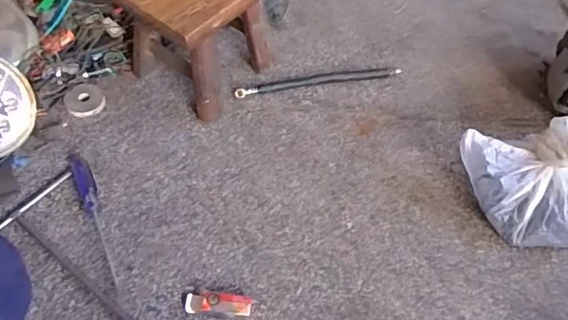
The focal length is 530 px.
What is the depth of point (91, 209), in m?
0.763
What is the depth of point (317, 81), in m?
0.944
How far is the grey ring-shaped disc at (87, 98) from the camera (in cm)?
90.5
